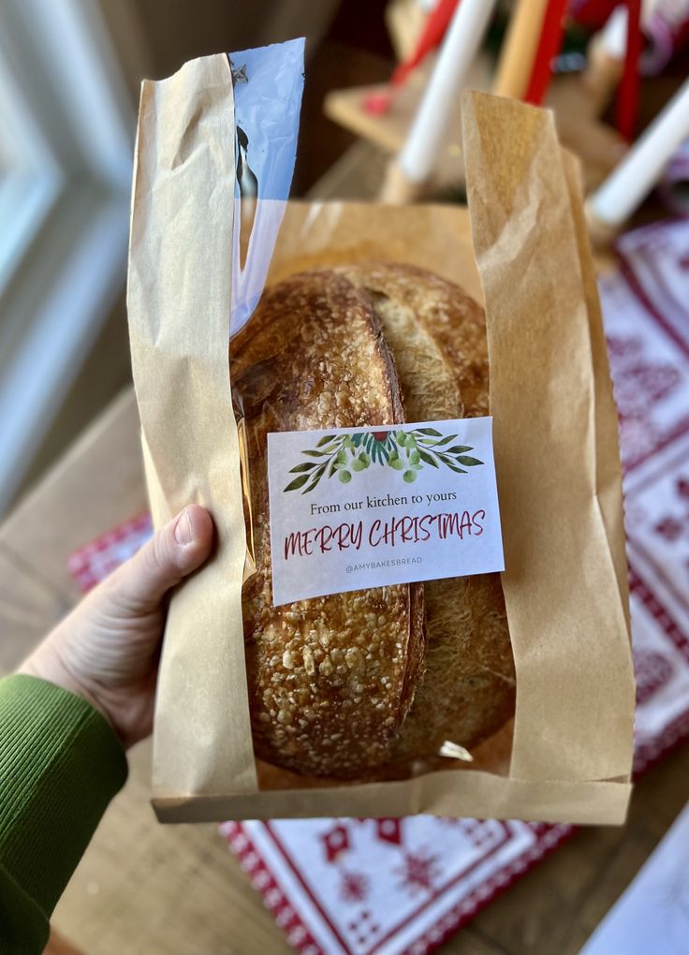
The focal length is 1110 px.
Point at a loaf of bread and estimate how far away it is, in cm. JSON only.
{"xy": [376, 634], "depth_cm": 47.0}
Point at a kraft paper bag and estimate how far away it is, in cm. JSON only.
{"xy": [529, 462], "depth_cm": 48.0}
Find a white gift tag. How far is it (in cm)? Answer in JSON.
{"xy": [381, 506], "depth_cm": 45.8}
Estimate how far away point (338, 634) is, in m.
0.470
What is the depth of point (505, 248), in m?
0.480
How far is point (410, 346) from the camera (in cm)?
50.2
